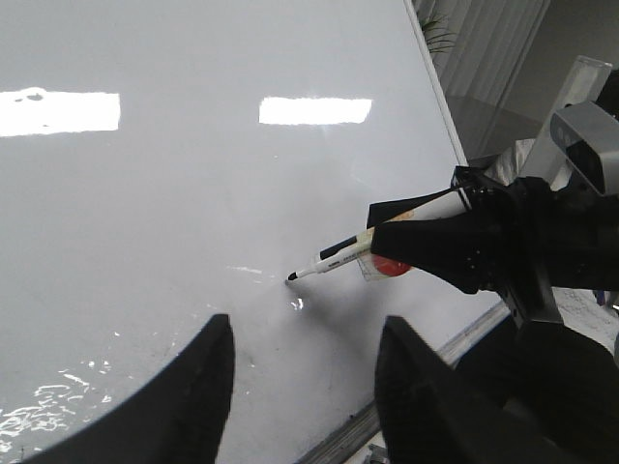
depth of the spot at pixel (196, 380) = 8.1 cm
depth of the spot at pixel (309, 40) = 43.7 cm
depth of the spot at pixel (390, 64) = 55.1 cm
